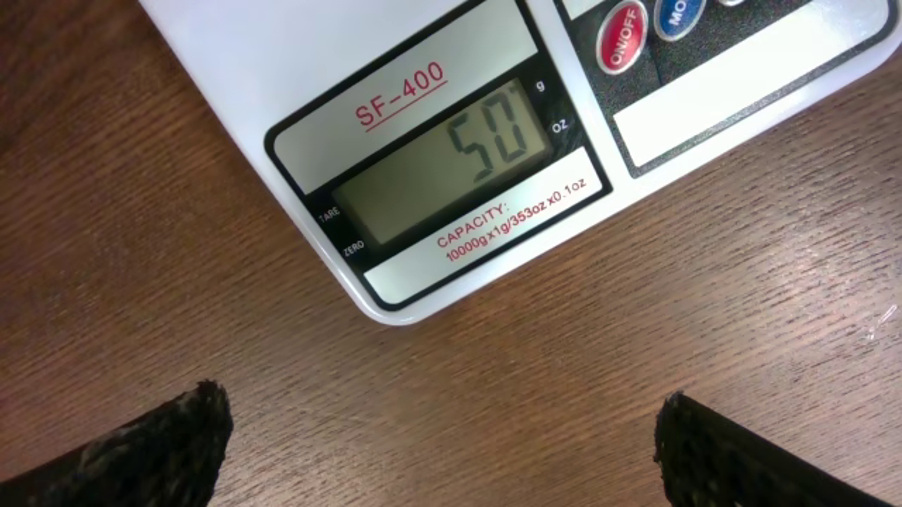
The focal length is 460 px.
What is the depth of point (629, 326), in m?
0.141
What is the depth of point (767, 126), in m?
0.113
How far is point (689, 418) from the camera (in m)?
0.084
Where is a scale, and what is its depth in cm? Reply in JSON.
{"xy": [453, 127], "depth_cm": 10.9}
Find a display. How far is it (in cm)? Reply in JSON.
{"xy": [484, 145], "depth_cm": 11.1}
